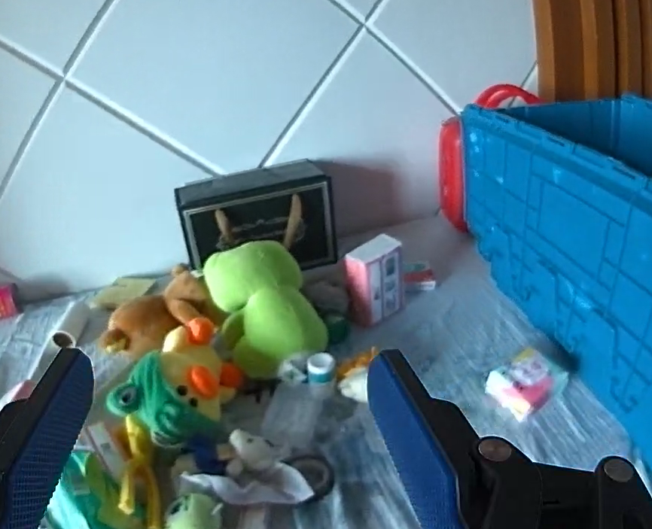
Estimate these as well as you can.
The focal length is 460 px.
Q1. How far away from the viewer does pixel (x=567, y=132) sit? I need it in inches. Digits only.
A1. 29.0

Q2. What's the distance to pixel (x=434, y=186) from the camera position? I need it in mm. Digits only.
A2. 1063

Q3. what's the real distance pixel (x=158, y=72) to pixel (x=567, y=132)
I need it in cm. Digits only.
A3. 76.0

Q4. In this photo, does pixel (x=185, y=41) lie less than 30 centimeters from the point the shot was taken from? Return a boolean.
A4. false

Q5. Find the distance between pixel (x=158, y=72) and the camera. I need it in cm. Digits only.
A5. 76.1

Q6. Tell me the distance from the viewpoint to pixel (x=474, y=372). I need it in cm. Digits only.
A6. 61.6

